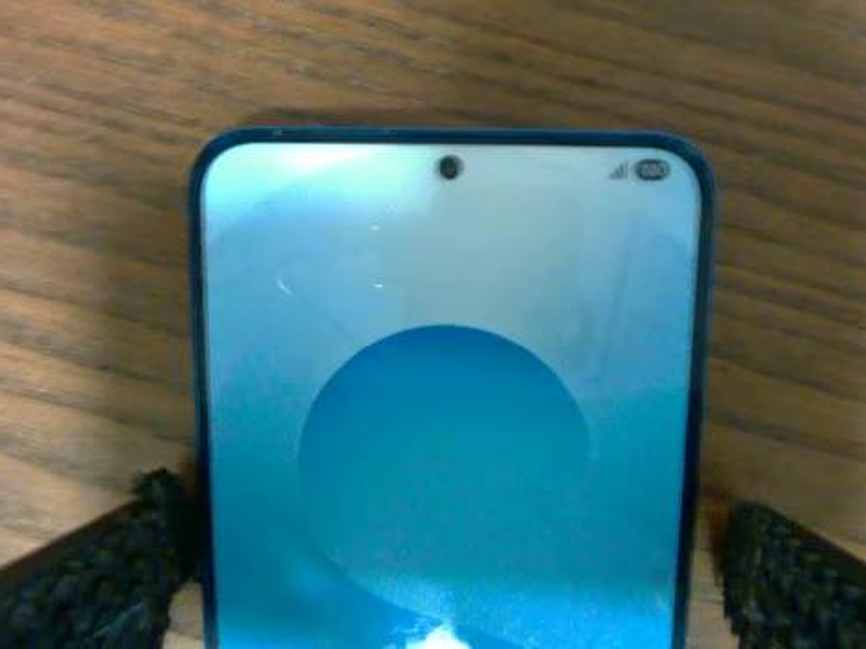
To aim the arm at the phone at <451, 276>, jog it 0.0 inches left and 1.6 inches up.
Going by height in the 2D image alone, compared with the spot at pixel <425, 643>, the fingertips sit higher.
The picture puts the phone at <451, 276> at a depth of 3.3 inches.
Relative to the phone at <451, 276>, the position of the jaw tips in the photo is lower.
